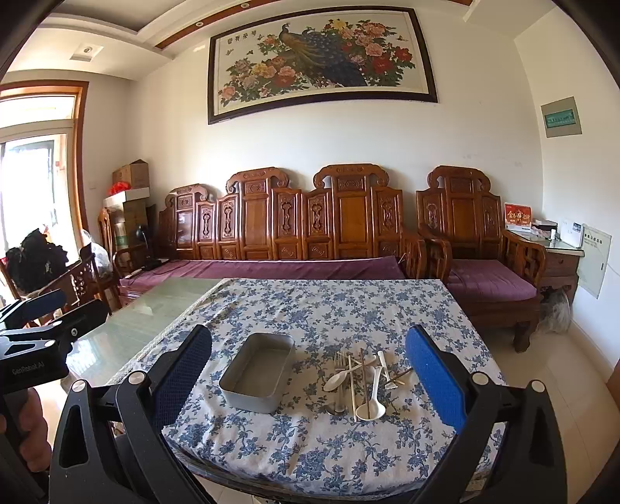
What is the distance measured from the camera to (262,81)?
1449 millimetres

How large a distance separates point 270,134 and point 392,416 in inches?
71.54

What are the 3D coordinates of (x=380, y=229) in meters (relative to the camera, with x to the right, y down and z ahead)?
(0.481, -0.215, 1.540)

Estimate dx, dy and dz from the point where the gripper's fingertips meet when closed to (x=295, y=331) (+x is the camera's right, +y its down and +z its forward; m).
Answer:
(-0.039, 0.165, 0.543)

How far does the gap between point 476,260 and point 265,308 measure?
55.18 inches

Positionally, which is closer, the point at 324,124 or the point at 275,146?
the point at 324,124

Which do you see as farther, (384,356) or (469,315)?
(469,315)

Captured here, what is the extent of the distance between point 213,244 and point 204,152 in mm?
801

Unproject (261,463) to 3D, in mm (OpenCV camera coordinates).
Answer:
(-79, 335, 287)

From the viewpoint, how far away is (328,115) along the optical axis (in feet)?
4.844

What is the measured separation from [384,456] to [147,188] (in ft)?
8.221

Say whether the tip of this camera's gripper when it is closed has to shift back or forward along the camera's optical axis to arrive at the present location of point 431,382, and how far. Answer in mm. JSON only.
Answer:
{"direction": "back", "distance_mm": 47}

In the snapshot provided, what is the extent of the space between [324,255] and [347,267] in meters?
0.267

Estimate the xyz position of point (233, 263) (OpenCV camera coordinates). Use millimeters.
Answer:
(-548, 9, 1687)

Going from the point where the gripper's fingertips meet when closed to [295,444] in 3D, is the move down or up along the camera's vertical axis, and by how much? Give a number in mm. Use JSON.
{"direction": "down", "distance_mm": 279}

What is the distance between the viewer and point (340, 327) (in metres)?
0.675

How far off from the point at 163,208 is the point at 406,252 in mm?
2152

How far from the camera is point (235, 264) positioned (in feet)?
5.451

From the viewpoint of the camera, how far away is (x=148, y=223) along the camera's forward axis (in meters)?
1.947

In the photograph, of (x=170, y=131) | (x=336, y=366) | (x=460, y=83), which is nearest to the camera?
(x=336, y=366)

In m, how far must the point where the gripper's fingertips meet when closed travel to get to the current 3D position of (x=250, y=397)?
0.348

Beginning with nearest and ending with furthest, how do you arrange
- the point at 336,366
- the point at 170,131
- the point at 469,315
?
the point at 336,366 < the point at 469,315 < the point at 170,131

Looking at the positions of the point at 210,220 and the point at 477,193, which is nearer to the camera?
the point at 477,193

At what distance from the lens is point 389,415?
1.203ft

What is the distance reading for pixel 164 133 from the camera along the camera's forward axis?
1.748 metres

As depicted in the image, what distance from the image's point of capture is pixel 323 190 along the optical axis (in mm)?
1604

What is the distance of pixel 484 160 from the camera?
4.244 feet
